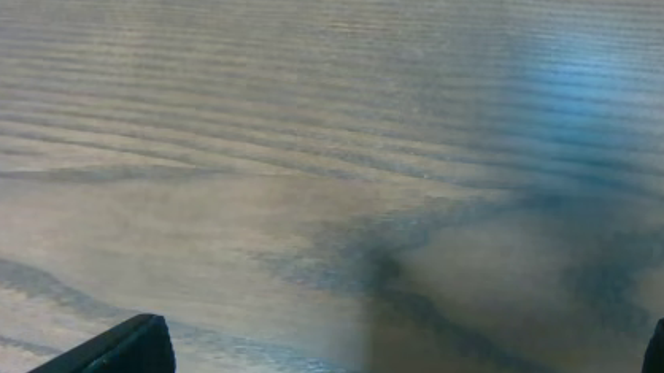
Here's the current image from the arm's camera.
Estimate depth: the spot at (235, 76). Answer: ~0.253 meters
How far away from the viewer does the spot at (539, 243) sit? Answer: ~0.193 meters
Please verify whether the lens is less than 0.15 meters from the spot at (326, 248). Return a boolean. Answer: False
What's the camera depth reading for the spot at (91, 345)? Answer: ~0.086 meters
Along the viewing direction, how far away is the spot at (424, 5)? Answer: ~0.246 meters
